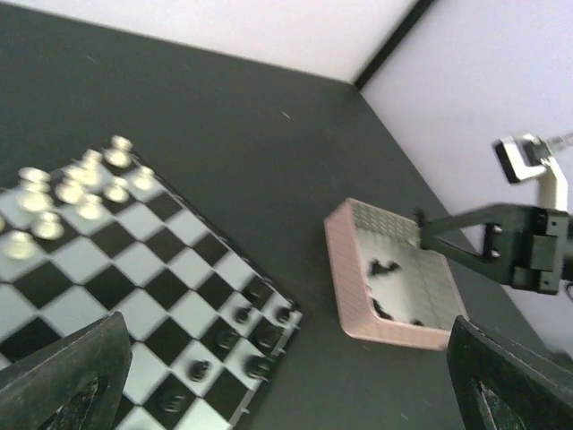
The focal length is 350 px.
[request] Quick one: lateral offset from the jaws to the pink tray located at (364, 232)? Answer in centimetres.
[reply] It's 10.9 centimetres to the right.
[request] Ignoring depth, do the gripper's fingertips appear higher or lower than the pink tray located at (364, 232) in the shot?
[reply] The gripper's fingertips are lower in the shot.
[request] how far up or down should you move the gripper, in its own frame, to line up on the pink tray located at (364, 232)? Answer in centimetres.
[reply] The gripper's vertical error to the pink tray located at (364, 232), expressed in its own frame, is 17.5 centimetres down.
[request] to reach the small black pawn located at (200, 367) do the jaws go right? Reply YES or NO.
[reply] NO
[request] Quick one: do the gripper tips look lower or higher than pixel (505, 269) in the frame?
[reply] In the frame, the gripper tips appear lower than pixel (505, 269).
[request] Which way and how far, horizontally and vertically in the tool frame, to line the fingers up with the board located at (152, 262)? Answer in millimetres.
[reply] In the end effector's frame, pointing the fingers straight at the board located at (152, 262) calls for a shift of 123 millimetres to the left and 98 millimetres down.
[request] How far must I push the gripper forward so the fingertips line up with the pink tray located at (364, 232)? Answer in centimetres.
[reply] About 39.4 centimetres, forward only.
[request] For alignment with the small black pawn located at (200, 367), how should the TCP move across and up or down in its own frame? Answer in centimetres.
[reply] It's 7.1 centimetres to the left and 15.3 centimetres down in the gripper's frame.
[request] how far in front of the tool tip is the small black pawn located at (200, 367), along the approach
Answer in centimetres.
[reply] 12.3 centimetres.
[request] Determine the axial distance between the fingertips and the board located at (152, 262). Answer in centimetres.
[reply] Roughly 19.0 centimetres.
